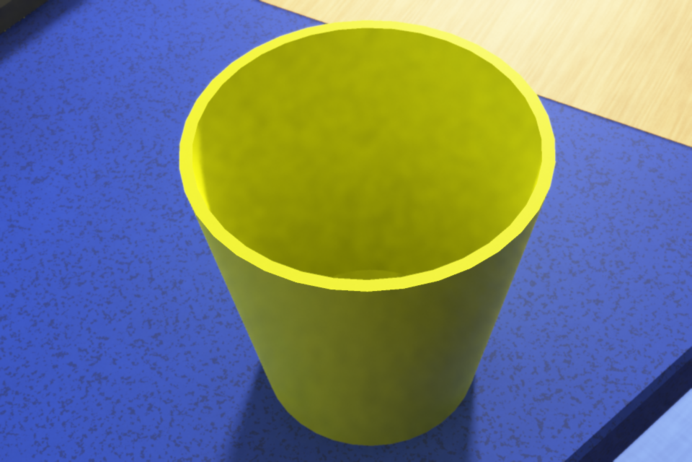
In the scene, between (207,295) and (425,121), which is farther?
(207,295)

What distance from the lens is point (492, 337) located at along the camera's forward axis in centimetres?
33.8

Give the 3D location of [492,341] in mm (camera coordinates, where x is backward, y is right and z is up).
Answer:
(-337, 43, -32)

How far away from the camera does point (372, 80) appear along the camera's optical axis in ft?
1.002

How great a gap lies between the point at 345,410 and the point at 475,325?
0.045m

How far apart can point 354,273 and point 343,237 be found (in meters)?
0.015

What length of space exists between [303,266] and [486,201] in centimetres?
6.3

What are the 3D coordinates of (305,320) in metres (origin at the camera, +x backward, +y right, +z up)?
(-0.257, -0.009, -0.020)

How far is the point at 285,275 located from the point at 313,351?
0.109 ft

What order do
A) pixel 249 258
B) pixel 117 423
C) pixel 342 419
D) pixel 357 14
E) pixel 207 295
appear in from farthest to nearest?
pixel 357 14 > pixel 207 295 > pixel 117 423 > pixel 342 419 > pixel 249 258

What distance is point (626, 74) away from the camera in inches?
16.10

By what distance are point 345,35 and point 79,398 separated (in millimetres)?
129

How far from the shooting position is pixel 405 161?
1.053ft

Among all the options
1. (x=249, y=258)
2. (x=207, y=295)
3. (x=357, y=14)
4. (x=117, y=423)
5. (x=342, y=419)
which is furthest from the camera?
(x=357, y=14)

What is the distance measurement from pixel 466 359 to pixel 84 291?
128mm

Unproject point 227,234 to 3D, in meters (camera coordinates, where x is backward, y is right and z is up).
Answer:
(-0.251, -0.026, -0.001)

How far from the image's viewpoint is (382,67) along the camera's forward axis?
30.2 cm

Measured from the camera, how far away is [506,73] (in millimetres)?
282

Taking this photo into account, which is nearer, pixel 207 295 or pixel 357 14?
pixel 207 295

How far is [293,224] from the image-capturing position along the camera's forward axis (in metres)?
0.328

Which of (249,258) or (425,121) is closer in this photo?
(249,258)

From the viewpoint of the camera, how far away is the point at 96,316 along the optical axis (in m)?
0.347

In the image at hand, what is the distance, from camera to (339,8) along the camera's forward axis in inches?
17.21
